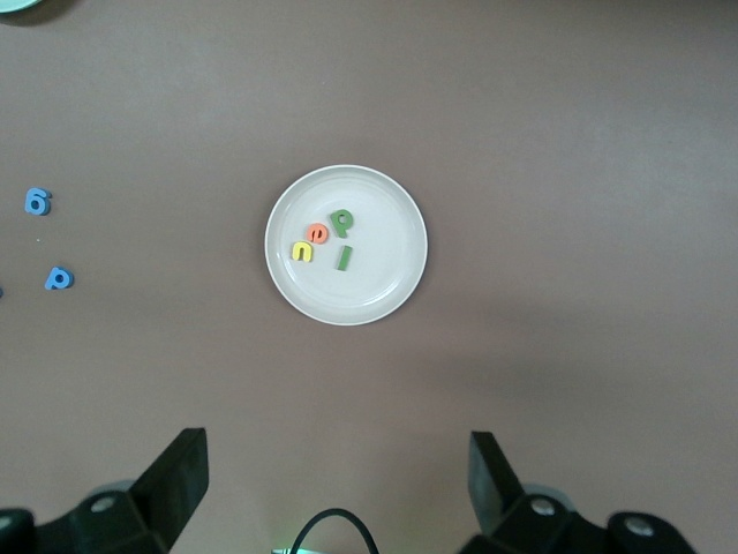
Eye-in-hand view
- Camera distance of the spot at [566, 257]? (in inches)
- 22.5 in.
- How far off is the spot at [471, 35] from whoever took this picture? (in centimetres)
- 51.7 cm.
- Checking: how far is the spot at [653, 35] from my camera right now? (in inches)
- 20.4 in.
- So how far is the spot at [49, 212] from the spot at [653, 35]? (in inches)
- 30.2 in.
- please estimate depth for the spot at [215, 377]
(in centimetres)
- 60.5 cm.
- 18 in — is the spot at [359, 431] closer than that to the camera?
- No.
